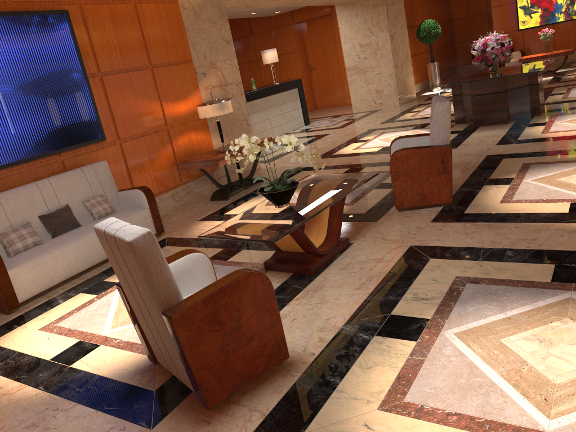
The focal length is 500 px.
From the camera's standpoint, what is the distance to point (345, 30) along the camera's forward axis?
12.6m

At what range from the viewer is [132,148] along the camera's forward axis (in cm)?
613

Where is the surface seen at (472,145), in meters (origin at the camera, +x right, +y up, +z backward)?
(2.51, 0.96, -6.75)

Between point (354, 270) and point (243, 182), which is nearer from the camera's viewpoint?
point (354, 270)

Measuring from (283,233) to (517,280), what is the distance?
4.87 ft

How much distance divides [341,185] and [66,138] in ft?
10.3

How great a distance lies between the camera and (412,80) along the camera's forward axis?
13.3 m

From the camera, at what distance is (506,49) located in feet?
25.7

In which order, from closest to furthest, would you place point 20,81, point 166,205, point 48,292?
point 48,292 → point 20,81 → point 166,205

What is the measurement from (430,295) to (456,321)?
35 cm

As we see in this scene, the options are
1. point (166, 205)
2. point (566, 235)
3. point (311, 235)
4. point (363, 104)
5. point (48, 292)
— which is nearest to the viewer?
point (566, 235)

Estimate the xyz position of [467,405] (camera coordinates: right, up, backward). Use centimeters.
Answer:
(77, -81, -218)

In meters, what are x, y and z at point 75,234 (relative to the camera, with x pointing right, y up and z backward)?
(-2.06, -0.17, -4.84)

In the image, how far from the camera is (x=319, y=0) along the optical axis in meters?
10.7

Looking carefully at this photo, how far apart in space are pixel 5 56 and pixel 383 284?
420 cm

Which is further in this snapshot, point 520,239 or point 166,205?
point 166,205

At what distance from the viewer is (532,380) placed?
224 centimetres

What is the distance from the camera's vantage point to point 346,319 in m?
3.07

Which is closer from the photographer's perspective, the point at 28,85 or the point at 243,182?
the point at 28,85

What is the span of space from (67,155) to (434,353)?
4487mm

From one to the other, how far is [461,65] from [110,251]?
17844 mm

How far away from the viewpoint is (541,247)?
11.3ft

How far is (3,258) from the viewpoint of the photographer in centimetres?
455
